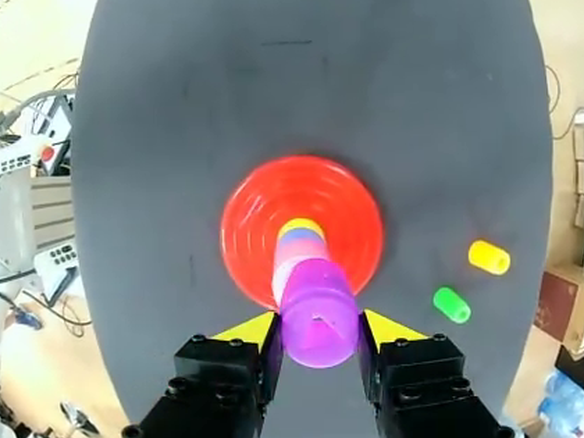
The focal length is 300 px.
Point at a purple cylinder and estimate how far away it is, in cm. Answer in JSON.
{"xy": [320, 309], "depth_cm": 10.8}
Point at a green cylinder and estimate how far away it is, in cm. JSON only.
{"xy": [449, 302], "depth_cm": 31.3}
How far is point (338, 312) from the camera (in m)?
0.108
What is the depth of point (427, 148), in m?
0.313
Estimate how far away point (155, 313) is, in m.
0.320
